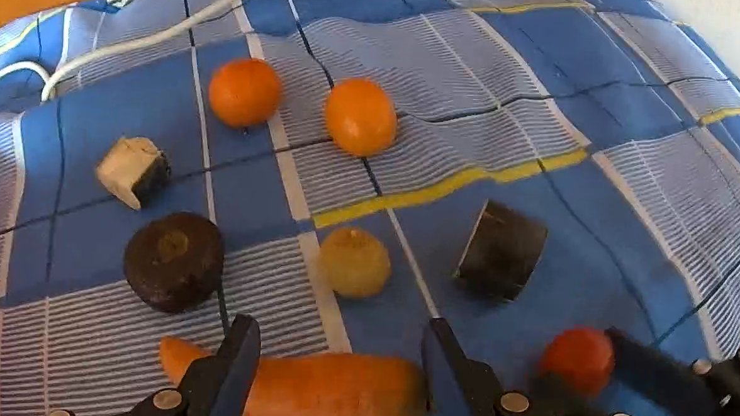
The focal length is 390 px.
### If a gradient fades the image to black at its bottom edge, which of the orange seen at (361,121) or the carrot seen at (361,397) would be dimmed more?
the carrot

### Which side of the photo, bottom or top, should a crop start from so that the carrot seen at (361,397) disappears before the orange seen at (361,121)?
bottom

